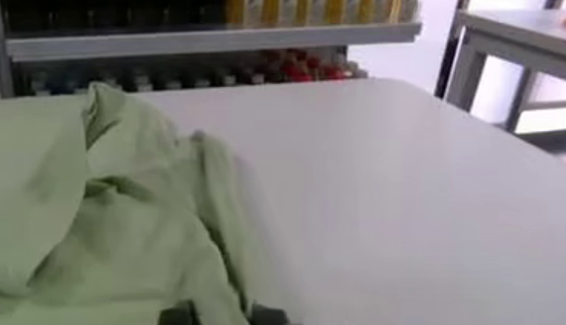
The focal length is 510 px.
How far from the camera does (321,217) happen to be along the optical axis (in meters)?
0.30

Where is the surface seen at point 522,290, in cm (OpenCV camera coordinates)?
(11.7, 6.4, 26.3)

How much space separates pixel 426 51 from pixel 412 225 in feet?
5.73

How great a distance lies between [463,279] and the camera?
0.27m

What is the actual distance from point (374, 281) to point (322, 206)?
0.07 meters

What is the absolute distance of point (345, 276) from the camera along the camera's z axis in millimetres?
257

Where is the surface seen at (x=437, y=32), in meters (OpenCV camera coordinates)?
(0.529, -0.448, 1.913)

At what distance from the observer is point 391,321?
0.23 meters

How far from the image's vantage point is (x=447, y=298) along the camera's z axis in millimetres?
250

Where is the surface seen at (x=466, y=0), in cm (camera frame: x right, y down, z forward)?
(36.2, -32.2, 111.3)

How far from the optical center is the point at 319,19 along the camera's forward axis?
0.99m

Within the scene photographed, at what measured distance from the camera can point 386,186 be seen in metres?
0.35

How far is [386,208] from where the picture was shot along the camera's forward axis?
324 millimetres

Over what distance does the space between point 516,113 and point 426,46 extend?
0.75m

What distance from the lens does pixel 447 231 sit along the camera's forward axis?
12.08 inches
